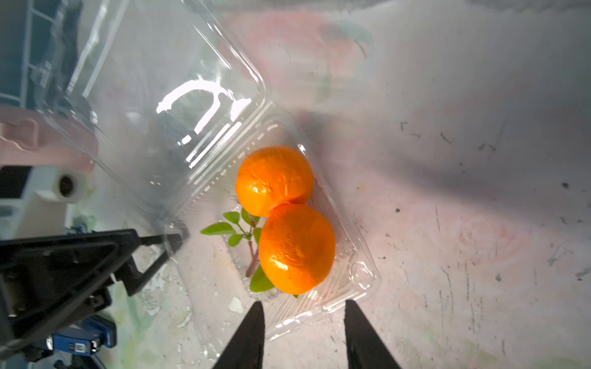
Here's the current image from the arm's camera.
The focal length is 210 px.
Should an alarm that triggers when the raised lid at x=179, y=96 is left of the gripper in the camera view stay silent? No
Is the gripper's right side, from the camera's view, the side facing the raised lid at x=179, y=96? No
